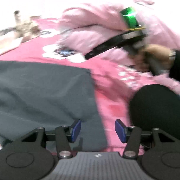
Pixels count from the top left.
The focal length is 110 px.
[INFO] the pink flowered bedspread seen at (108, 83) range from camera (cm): 25
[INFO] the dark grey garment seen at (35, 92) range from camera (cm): 18
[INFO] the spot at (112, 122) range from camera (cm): 18
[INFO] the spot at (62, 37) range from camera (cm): 35
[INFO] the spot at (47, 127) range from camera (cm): 15
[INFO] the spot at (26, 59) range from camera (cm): 24
